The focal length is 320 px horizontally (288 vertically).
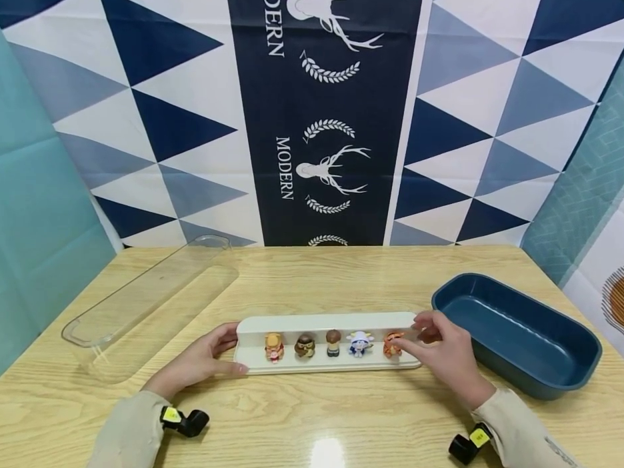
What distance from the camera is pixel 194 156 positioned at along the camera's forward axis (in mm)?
663

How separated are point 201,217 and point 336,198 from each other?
31.7cm

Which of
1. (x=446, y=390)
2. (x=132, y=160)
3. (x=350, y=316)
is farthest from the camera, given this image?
(x=132, y=160)

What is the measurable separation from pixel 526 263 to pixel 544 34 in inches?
20.48

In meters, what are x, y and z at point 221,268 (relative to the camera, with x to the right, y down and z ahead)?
(-0.205, 0.086, 0.750)

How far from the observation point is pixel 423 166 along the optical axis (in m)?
0.647

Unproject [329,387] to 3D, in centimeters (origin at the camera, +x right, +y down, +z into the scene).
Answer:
(2.8, 25.9, 48.3)

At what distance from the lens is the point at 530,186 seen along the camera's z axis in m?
0.647

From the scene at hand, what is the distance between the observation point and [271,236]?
79.7 cm

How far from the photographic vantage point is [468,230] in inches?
29.34

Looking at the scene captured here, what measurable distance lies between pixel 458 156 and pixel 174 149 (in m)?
0.575

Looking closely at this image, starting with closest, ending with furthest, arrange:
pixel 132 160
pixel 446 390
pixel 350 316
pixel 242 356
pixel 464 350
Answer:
pixel 464 350
pixel 446 390
pixel 242 356
pixel 350 316
pixel 132 160

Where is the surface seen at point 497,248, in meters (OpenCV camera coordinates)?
(0.474, 0.040, 0.764)

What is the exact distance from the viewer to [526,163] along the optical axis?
0.617 meters

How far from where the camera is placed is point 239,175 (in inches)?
27.14

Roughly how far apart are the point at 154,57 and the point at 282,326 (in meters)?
0.528

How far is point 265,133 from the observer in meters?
0.630

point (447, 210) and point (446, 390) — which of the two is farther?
point (447, 210)

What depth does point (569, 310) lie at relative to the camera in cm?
55.4

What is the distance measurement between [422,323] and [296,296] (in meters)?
0.274

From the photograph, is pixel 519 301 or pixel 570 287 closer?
pixel 519 301

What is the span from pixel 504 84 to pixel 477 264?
0.423m

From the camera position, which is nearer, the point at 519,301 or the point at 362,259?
the point at 519,301
